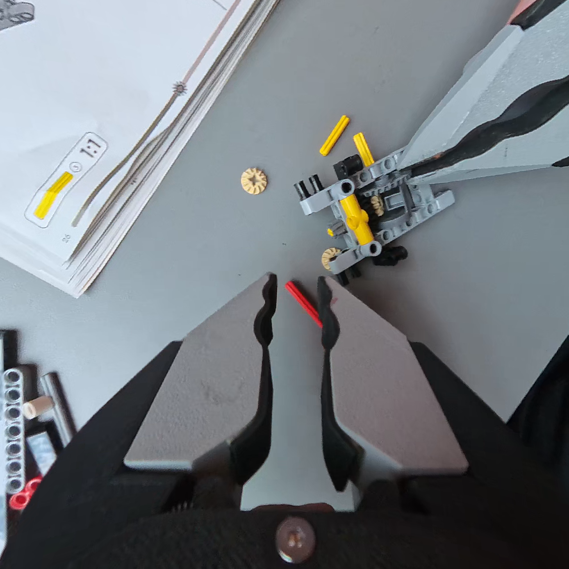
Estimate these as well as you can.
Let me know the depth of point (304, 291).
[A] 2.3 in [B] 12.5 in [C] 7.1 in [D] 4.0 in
C
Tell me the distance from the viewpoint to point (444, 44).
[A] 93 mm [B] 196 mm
B
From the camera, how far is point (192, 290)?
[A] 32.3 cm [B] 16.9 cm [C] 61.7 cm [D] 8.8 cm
B
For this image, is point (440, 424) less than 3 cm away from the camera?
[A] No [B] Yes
A
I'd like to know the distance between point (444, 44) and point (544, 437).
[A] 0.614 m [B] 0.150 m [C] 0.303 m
C
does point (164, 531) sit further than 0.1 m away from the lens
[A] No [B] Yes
A
